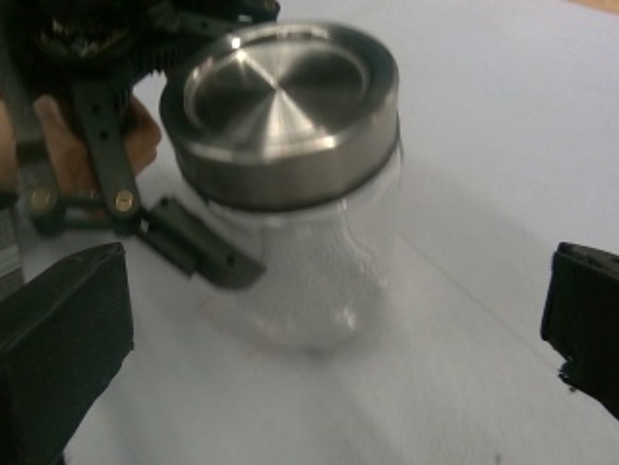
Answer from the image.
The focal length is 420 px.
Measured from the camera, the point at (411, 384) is 7.6 in away.
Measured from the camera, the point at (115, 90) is 5.5 in away.
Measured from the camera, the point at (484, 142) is 11.3 in away.
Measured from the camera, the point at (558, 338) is 3.5 in away.
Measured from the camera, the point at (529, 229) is 9.4 in away.
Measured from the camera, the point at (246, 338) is 8.5 in away.
